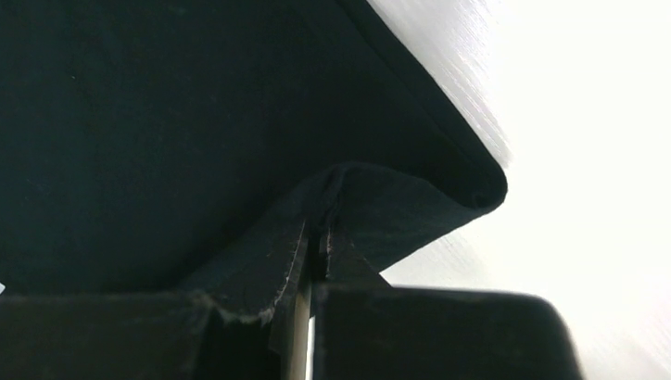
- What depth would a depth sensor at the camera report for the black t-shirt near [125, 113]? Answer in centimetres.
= 23.3
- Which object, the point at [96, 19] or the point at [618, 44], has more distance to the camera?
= point at [96, 19]
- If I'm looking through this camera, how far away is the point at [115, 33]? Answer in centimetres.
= 20.7
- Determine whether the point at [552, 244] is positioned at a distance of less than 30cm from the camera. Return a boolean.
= True
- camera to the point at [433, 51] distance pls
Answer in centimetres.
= 17.3
